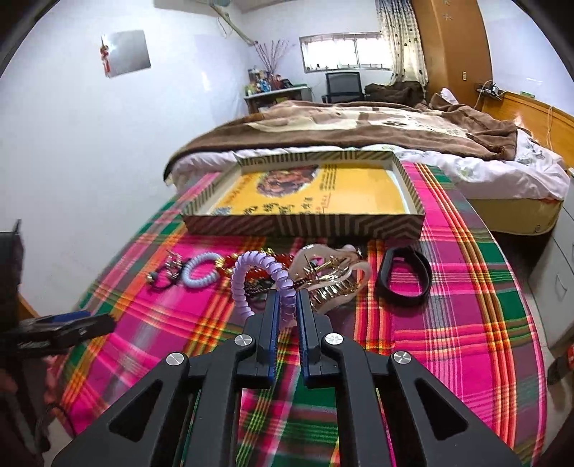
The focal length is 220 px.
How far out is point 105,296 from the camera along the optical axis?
23.7 cm

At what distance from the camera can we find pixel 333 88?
85.87 inches

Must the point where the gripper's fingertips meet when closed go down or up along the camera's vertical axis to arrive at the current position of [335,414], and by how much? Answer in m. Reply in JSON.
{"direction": "down", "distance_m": 0.081}

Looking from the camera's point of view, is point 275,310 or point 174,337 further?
point 174,337

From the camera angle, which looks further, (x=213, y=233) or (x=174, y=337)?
(x=213, y=233)

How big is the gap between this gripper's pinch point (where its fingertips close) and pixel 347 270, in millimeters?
59

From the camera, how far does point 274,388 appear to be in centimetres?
13.6

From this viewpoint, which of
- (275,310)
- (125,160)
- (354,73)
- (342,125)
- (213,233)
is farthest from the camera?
(354,73)

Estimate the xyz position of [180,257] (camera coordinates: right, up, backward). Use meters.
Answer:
(-0.139, -0.021, -0.271)

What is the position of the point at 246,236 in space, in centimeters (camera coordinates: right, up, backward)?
(-5.2, 0.7, -28.9)

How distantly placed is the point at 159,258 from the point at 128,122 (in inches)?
55.31

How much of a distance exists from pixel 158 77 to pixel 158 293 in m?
1.786

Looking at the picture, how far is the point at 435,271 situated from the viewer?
0.187 meters

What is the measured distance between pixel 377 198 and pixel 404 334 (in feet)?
0.697

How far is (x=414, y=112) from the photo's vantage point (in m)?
1.244

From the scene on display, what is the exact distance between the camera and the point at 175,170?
0.854 metres

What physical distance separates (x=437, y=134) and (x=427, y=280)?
98.3 centimetres

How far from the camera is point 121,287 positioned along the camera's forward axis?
24.7cm

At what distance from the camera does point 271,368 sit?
2.54 inches

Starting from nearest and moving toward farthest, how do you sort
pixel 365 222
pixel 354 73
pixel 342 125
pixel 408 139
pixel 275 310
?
pixel 275 310, pixel 365 222, pixel 408 139, pixel 342 125, pixel 354 73

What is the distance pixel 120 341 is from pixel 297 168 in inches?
16.65

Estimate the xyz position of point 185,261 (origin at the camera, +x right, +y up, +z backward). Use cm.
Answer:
(-12.9, -2.6, -26.4)

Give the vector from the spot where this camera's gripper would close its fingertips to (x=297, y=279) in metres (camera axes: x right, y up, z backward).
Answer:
(0.009, 0.007, -0.041)

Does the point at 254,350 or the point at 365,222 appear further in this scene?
the point at 365,222

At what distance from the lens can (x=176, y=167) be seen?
84.0 cm

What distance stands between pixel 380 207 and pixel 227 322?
9.48 inches

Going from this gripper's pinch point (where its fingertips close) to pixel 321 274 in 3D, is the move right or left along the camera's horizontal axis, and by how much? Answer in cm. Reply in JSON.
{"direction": "right", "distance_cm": 2.7}
